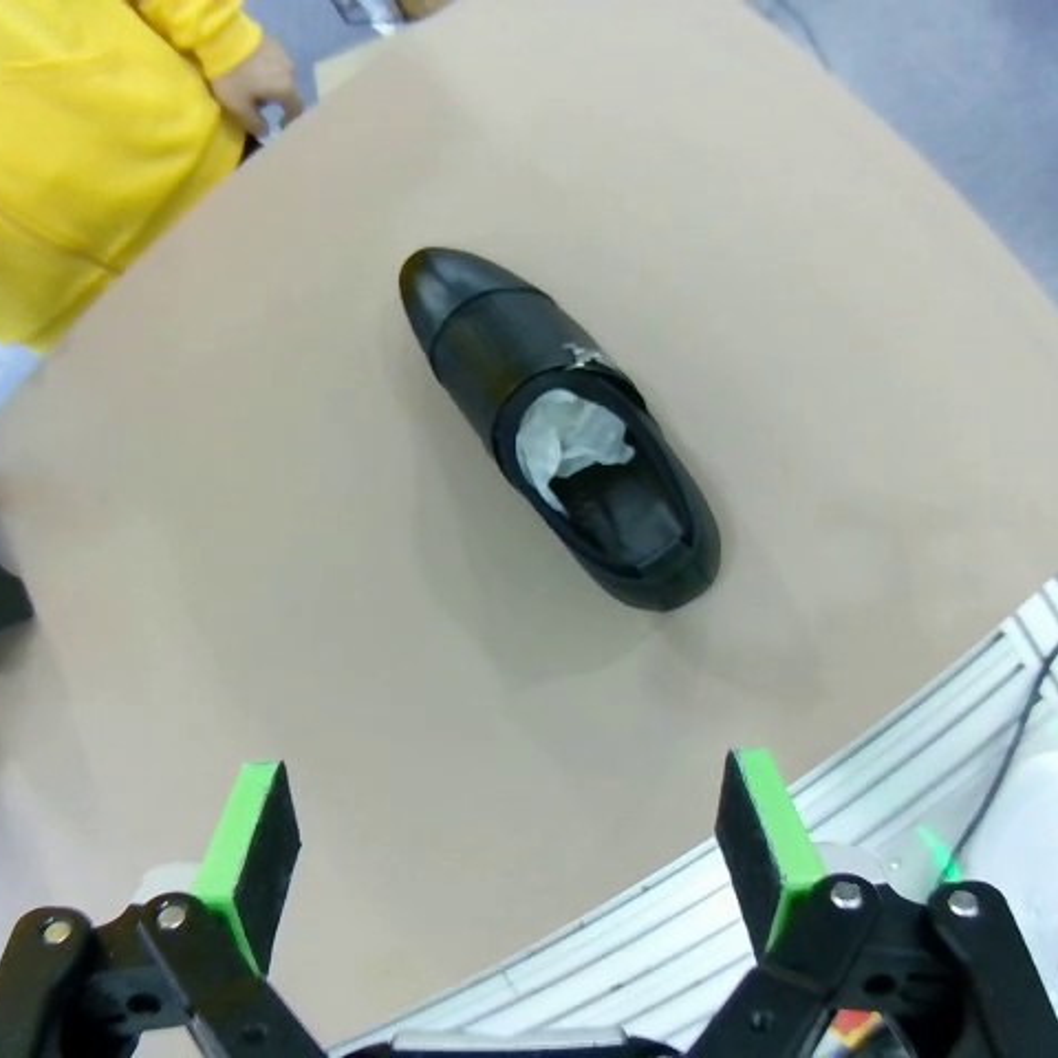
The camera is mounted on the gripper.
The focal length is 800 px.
> How much jaw opening does the black shoe at (503, 347) require?
I'd say 7.8 cm.
